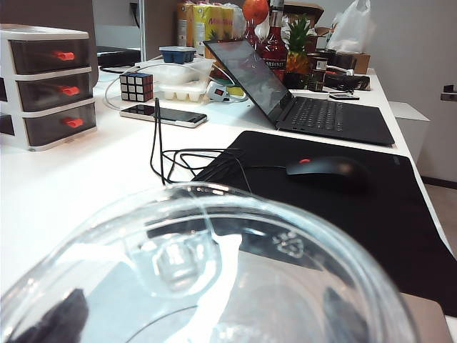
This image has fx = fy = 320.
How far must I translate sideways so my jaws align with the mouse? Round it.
right 0.14 meters

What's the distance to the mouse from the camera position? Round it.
roughly 0.41 meters

